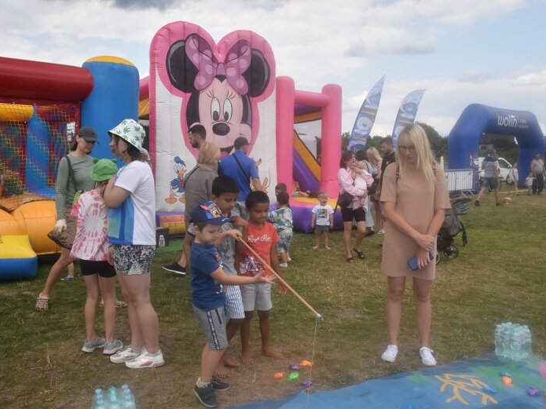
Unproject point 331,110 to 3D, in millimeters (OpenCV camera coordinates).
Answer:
(1238, -1982, 10423)

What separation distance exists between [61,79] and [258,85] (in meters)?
3.47

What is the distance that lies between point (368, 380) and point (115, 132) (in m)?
2.28

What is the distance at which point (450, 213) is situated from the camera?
21.9 feet

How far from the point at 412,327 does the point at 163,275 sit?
301 cm

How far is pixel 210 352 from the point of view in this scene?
2.86m

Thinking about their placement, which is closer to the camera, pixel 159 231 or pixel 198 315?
pixel 198 315

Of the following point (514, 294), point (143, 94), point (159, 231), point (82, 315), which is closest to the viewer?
point (82, 315)

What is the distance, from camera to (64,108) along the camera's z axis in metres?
7.34

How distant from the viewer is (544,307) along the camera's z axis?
15.8 feet

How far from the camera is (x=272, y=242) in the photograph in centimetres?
337

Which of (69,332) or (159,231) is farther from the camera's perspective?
(159,231)

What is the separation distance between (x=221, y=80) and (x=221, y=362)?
6062 millimetres

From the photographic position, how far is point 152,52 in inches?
308

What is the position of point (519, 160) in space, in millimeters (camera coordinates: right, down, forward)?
(10307, -1839, 20821)

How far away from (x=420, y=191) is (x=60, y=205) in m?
2.91

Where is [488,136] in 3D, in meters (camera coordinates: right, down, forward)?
(11.55, -3.63, 26.73)

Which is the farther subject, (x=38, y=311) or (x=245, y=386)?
(x=38, y=311)

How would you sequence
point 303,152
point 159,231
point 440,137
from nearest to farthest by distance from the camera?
point 159,231
point 303,152
point 440,137

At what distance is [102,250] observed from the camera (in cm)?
343

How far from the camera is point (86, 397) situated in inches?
116

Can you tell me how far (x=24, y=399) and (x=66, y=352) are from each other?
73cm

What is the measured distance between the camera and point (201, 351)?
367 cm
